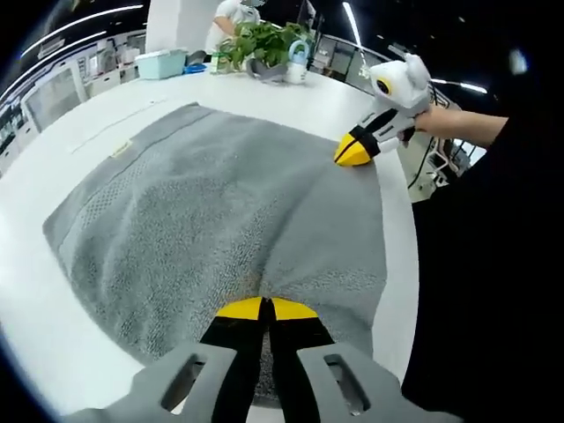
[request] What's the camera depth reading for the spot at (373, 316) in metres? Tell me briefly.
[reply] Depth: 0.121 m.
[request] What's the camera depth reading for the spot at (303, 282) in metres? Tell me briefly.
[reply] Depth: 0.125 m.
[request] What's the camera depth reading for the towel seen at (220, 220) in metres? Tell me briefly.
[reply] Depth: 0.147 m.
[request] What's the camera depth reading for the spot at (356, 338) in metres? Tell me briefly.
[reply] Depth: 0.100 m.
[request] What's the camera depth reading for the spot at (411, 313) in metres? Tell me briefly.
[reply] Depth: 0.129 m.
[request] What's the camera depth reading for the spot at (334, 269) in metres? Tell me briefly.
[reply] Depth: 0.135 m.
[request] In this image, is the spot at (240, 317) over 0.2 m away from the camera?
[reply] no
